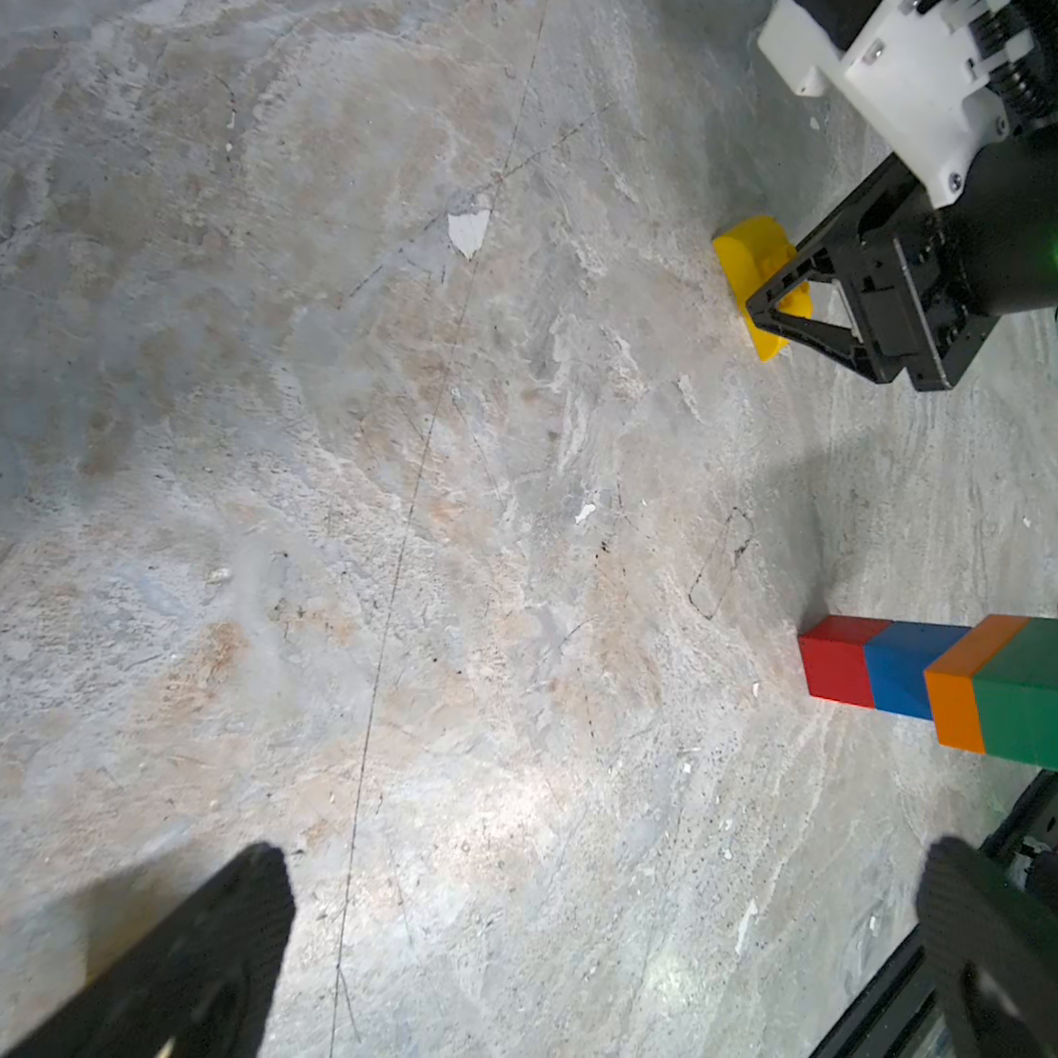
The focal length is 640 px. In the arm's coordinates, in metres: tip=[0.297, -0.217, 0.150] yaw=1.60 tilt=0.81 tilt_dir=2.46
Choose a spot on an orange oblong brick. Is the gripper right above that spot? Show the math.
Orange oblong brick: at (948, 674)
Going straight down, the gripper lands at: (357, 706)
Error right in the picture ≈ 0.213 m
Error up in the picture ≈ 0.002 m
Picture right, in the arm's axes = (cos(yaw), sin(yaw)) = (cos(1.60), sin(1.60)) = (-0.029, 1.000)
Picture up, in the arm's axes = (-sin(yaw), cos(yaw)) = (-1.000, -0.029)
Move = error right · picture right + error up · picture up = 0.213 · (-0.029, 1.000) + 0.002 · (-1.000, -0.029) = (-0.008, 0.213) m
Target = tip + move = (0.297, -0.217) + (-0.008, 0.213) = (0.289, -0.004) m
Distance to move = √((-0.008)² + 0.213²) = 0.213 m
Lined up (within 0.02 m)? 0.213 ≥ 0.02, so no
